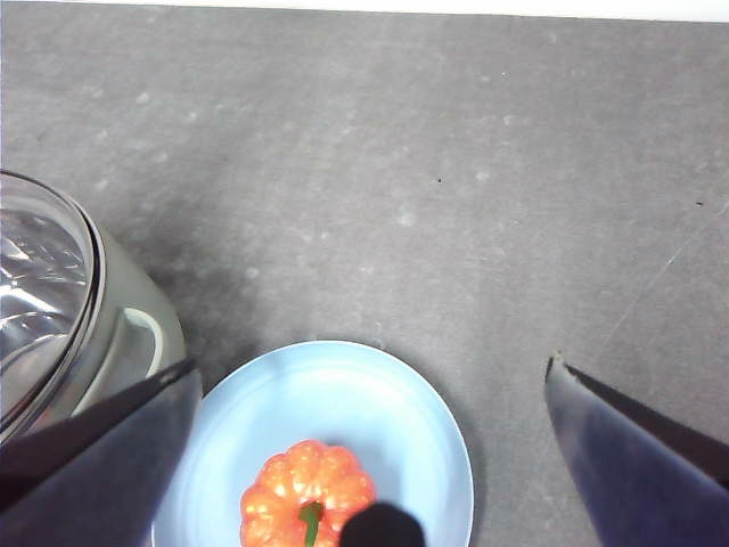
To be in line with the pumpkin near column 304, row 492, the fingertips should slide 38 millimeters to the left.
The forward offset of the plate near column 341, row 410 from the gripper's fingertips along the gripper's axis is 191 millimeters.
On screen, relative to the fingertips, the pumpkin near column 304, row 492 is lower.
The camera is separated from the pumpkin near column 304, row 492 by 285 millimeters.
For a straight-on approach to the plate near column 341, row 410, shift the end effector 23 millimeters to the left and 153 millimeters down.
